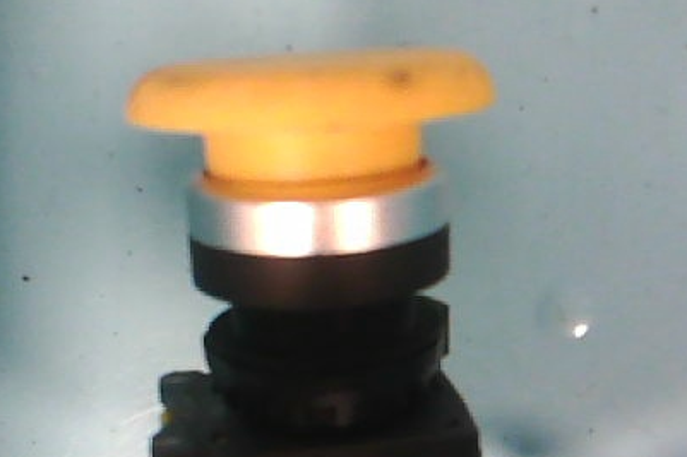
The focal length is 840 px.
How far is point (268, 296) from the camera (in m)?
0.089
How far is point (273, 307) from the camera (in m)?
0.090
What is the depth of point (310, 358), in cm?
9.4
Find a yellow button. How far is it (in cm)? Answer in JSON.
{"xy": [295, 117], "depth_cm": 8.2}
